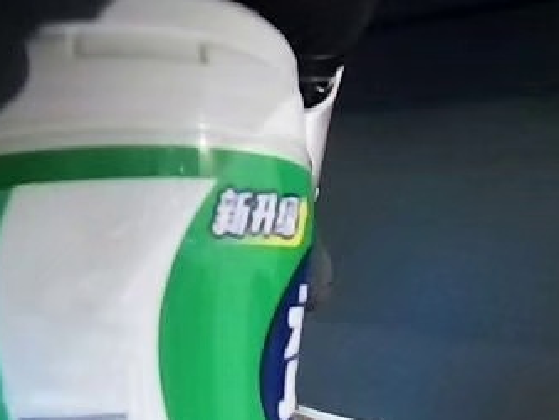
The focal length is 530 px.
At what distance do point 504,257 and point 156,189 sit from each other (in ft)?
1.222

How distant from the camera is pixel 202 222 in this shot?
0.249ft

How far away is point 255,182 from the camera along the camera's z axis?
7.9 cm

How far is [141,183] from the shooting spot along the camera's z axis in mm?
73

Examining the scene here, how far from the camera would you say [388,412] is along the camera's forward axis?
40.1 cm

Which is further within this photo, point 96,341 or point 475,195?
point 475,195

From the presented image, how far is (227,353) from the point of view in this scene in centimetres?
7.8

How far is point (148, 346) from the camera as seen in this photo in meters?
0.071

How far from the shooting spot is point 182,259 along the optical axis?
0.246 ft

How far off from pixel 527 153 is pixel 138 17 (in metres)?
0.399

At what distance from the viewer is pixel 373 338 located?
419mm

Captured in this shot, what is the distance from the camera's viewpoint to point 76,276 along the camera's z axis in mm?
71

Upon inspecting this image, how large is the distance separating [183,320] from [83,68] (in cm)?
3.8

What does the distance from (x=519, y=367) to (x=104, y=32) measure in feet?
1.250

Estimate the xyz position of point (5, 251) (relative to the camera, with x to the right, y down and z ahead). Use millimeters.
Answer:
(-39, 6, 70)

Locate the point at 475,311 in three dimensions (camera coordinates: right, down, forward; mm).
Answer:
(132, 71, 400)

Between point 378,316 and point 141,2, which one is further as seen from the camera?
point 378,316

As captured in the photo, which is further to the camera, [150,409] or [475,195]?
[475,195]

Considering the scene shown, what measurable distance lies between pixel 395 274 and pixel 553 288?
0.097m

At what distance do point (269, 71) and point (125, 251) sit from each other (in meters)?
0.032

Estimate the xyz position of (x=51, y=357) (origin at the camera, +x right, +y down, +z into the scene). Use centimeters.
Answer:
(-3.2, 2.1, 7.0)
